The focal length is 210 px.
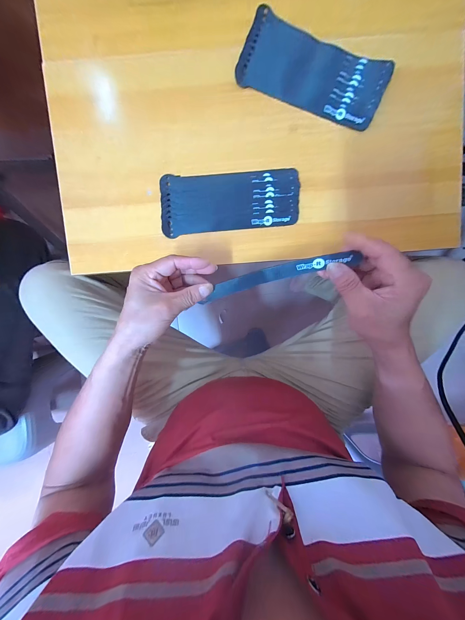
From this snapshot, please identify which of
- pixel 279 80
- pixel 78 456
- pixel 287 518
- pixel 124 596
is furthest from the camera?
pixel 279 80

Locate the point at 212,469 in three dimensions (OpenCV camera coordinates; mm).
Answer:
(-22, 178, 239)

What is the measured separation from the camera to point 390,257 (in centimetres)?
20.2

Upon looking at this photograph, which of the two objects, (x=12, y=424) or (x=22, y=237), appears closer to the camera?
(x=22, y=237)

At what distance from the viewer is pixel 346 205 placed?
0.32m

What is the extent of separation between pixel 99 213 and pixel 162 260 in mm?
158

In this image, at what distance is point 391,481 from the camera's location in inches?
13.14

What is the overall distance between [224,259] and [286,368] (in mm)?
250

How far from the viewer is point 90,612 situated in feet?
0.48

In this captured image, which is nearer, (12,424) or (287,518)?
(287,518)

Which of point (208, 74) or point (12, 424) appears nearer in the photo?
point (208, 74)

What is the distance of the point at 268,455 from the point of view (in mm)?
244

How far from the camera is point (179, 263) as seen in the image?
0.25m

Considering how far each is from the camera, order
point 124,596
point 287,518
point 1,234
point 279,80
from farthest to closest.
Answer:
point 1,234
point 279,80
point 287,518
point 124,596

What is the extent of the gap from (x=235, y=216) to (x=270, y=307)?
2.168ft

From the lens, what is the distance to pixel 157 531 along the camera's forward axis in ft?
0.61

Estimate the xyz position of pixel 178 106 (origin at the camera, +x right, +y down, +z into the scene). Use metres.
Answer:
(-0.077, -0.291, 0.305)

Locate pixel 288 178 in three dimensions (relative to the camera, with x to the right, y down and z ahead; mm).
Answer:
(82, -193, 313)

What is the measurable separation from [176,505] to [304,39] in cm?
58.9

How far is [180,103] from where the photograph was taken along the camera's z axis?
1.001ft

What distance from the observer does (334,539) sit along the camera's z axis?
192 mm

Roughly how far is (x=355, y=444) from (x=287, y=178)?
84.5 centimetres

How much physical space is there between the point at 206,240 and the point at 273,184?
5.02 inches
